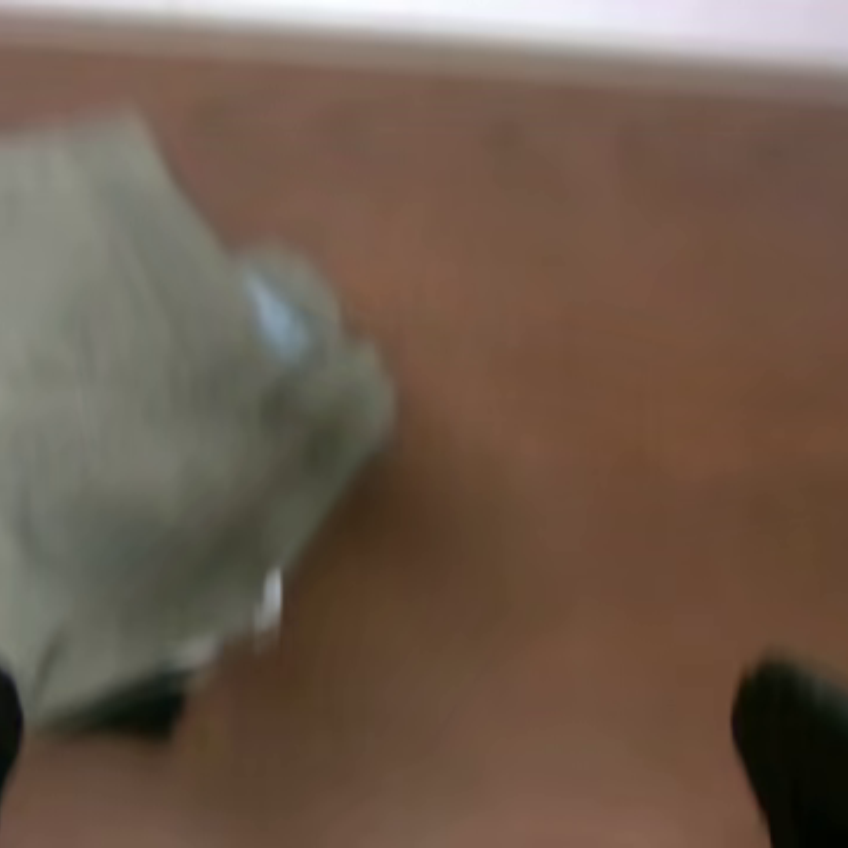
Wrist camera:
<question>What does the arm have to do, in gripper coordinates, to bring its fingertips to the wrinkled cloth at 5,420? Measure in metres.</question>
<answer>0.123 metres to the left, then 0.037 metres down, then 0.155 metres forward</answer>
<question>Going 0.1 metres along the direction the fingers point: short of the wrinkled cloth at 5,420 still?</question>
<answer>Yes</answer>
